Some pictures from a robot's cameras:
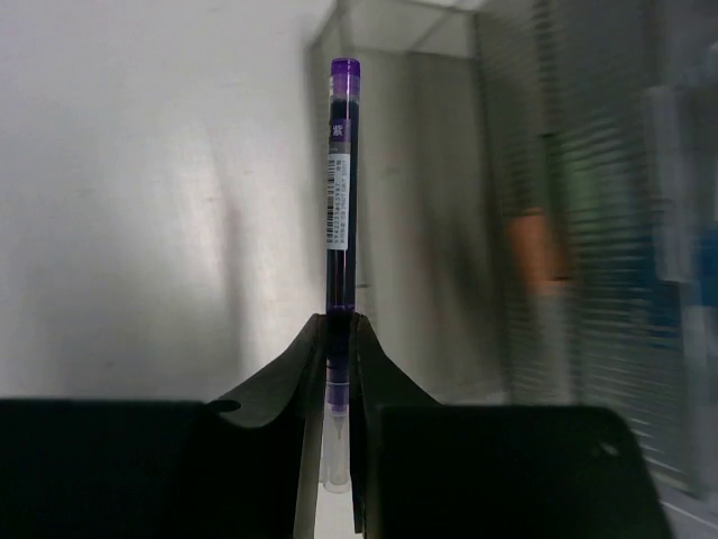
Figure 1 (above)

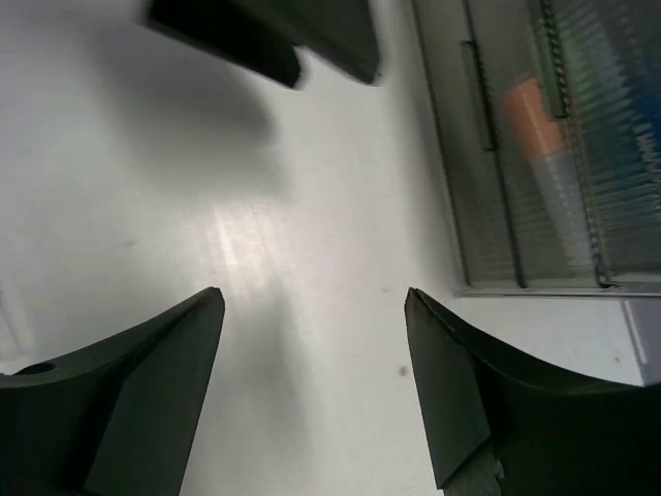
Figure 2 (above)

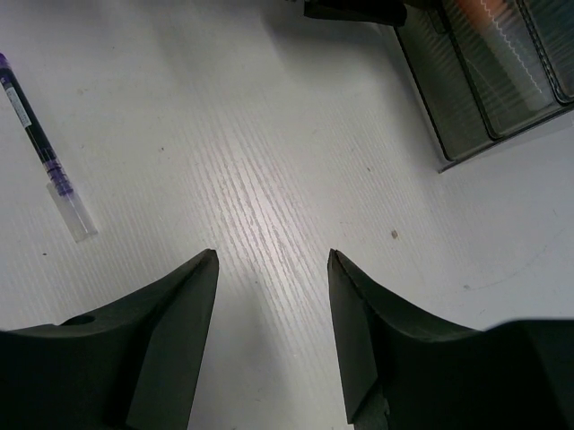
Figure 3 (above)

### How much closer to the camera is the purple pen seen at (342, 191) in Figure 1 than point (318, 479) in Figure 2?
109 mm.

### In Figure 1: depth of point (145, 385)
234 mm.

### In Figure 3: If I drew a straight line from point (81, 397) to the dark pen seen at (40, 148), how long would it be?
234 mm.

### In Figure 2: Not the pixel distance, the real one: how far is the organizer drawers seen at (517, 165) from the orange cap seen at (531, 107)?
32 mm.

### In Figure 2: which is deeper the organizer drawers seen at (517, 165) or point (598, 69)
The organizer drawers seen at (517, 165).

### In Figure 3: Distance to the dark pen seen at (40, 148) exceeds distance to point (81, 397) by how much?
177 mm.

